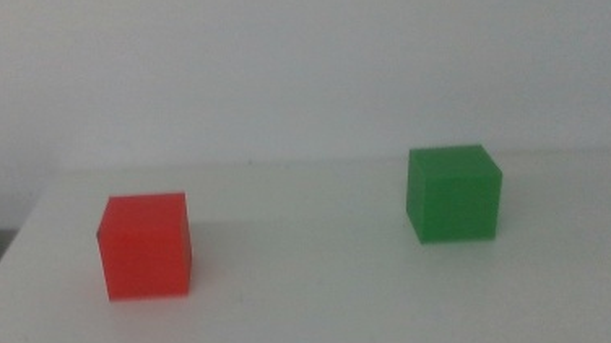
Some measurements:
From the camera's view, which of the two is not the rightmost: the red cube @ (143, 225) or the green cube @ (455, 179)?
The red cube
After turning this image a quarter turn counterclockwise, is the red cube @ (143, 225) below or above the green cube @ (455, 179)?
Below
